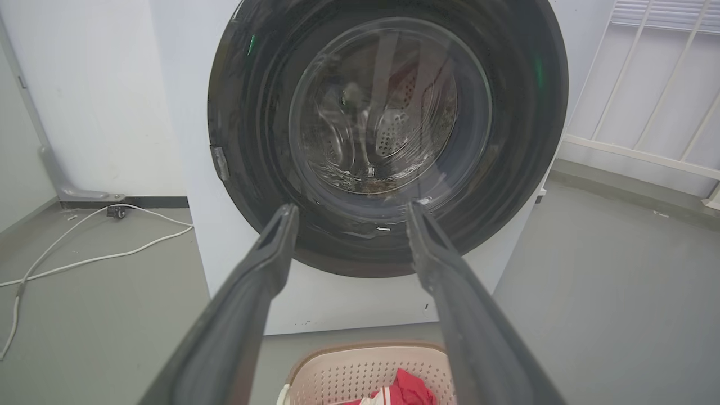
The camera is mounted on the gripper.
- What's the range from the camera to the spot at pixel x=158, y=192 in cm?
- 102.1 cm
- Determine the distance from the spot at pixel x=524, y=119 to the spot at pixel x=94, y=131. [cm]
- 122.3 cm
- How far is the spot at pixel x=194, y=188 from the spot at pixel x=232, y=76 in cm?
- 18.5 cm
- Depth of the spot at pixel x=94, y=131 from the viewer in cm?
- 87.7 cm
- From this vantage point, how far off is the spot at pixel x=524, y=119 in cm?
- 39.8 cm
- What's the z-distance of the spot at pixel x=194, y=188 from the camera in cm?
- 41.2 cm
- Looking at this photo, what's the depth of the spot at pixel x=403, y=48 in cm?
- 38.4 cm
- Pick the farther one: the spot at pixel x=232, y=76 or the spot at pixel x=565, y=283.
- The spot at pixel x=565, y=283
